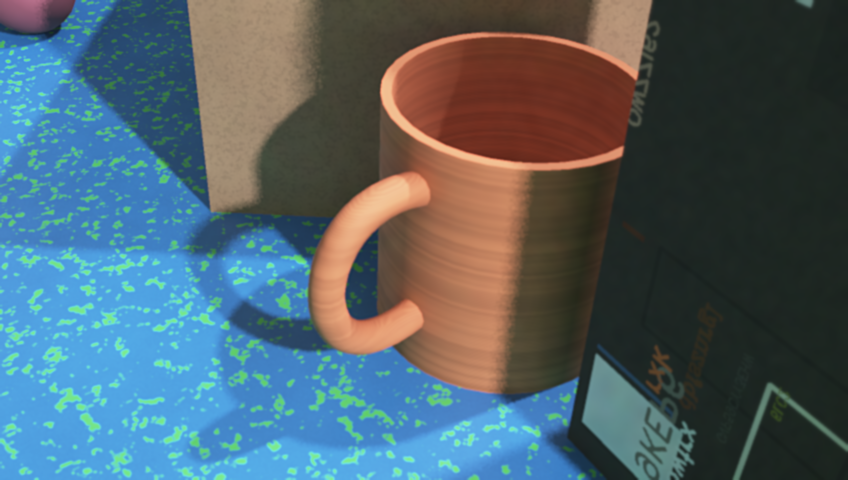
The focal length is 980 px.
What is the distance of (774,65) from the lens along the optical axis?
17.9 cm

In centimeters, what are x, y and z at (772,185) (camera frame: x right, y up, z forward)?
(6.7, 1.0, 18.7)

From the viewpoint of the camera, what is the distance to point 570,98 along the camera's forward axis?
312 mm

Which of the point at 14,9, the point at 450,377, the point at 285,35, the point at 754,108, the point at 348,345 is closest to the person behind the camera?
the point at 754,108

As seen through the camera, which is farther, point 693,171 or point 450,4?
point 450,4

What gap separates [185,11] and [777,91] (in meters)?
0.379

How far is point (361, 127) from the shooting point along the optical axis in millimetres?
339

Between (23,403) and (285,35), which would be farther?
(285,35)

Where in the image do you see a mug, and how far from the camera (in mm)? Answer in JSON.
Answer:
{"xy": [479, 222], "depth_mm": 258}

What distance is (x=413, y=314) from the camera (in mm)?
287

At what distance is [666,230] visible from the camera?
217mm

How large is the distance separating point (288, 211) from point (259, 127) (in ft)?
0.120

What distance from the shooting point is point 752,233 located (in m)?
0.196

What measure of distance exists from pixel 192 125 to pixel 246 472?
18.8cm

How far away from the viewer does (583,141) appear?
12.47 inches

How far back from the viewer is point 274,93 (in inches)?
13.04

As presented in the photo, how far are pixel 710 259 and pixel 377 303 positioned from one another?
0.137m

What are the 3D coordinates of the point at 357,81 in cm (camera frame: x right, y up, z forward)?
(-2.2, 5.3, 32.8)
